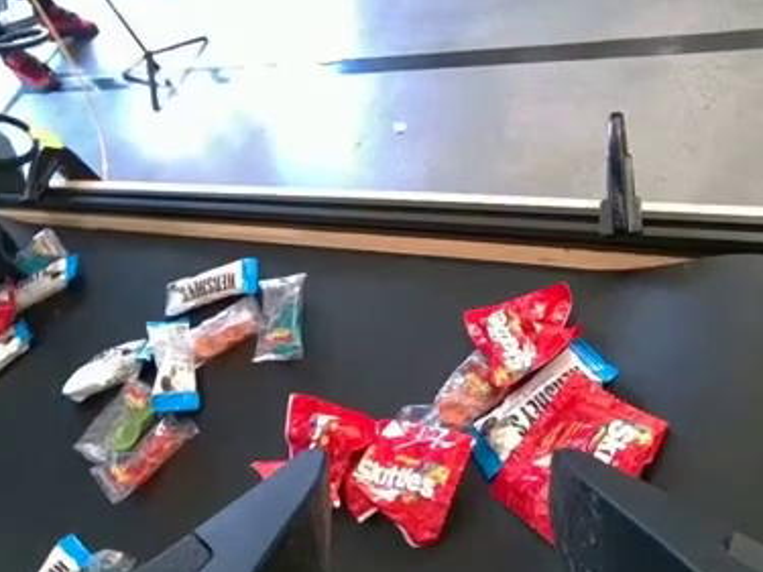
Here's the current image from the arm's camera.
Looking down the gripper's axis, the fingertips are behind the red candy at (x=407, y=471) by 23.5 cm.
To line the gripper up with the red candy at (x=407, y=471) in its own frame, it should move 0.1 cm to the right and 13.5 cm down.
